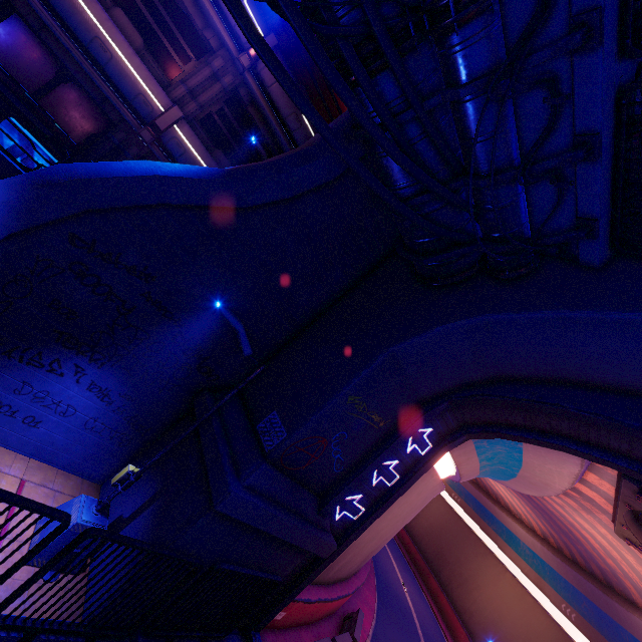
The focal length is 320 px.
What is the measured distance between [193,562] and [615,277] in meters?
9.28

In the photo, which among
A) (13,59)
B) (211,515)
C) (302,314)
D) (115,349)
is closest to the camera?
(211,515)

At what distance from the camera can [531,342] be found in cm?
695

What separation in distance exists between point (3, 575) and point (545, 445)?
1154cm

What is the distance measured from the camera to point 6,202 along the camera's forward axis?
5.64 m

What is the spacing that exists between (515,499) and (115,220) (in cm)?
3434

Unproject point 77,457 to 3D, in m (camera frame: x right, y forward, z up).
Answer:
(-6.34, 8.37, -3.57)

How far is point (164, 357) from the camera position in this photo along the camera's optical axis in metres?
8.31

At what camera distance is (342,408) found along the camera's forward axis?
7680mm

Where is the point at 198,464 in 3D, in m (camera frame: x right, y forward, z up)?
(-2.90, 7.58, -3.40)

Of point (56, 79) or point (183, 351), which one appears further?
point (56, 79)

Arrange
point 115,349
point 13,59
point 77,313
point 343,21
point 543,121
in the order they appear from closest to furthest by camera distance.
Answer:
point 343,21, point 543,121, point 77,313, point 115,349, point 13,59

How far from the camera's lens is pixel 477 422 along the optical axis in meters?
9.89

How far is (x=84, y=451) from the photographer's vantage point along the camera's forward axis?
8383 millimetres

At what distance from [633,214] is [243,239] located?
8.53 meters

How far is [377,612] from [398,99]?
2514 centimetres

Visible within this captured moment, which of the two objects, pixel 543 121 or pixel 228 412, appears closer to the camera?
pixel 543 121

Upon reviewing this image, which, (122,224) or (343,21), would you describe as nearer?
(343,21)

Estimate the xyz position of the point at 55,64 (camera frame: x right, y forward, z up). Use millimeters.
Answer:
(-9028, 10922, 8720)

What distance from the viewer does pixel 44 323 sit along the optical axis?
688cm

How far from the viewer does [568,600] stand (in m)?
24.0

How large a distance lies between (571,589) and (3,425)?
116 ft

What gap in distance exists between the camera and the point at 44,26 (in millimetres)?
10391
